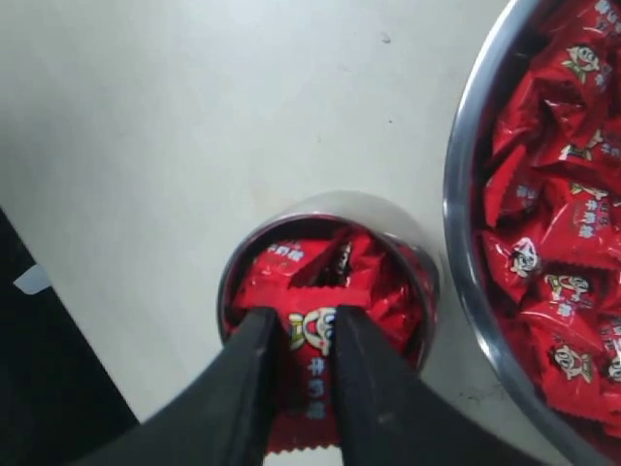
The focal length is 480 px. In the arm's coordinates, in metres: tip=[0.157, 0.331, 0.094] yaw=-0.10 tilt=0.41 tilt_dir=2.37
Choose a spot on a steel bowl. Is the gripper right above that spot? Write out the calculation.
Steel bowl: at (511, 41)
Where the gripper would land: (306, 339)
Gap right in the image ~ 0.048 m
Gap up in the image ~ 0.087 m
Image right, in the arm's axes = (cos(yaw), sin(yaw)) = (cos(-0.10), sin(-0.10)) = (0.995, -0.100)
Image up, in the arm's axes = (-sin(yaw), cos(yaw)) = (0.100, 0.995)
Move = gap right * image right + gap up * image up = 0.048 * (0.995, -0.100) + 0.087 * (0.100, 0.995) = (0.056, 0.082) m
Target = tip + move = (0.157, 0.331) + (0.056, 0.082) = (0.213, 0.413) m
Distance to move = sqrt(0.056**2 + 0.082**2) = 0.099 m
Lined up (within 0.02 m)? 0.099 >= 0.02, so no
